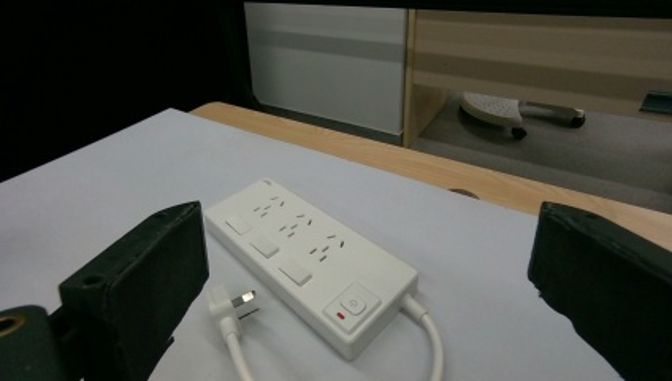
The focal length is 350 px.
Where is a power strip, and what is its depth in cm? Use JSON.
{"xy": [341, 281], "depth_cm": 27.9}
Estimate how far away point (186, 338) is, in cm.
27.4
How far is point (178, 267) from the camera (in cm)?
7.8
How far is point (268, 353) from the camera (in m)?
0.261
